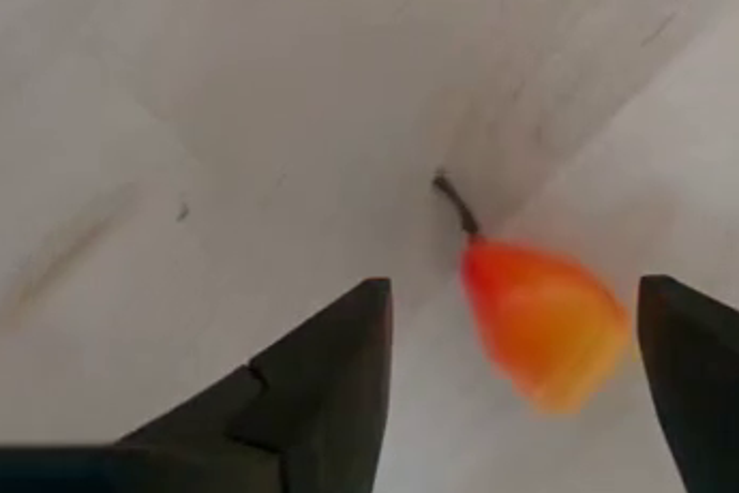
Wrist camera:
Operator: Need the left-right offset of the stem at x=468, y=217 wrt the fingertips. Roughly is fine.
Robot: Roughly 6 mm left for the stem at x=468, y=217.
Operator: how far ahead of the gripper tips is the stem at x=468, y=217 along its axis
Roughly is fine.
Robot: 42 mm.
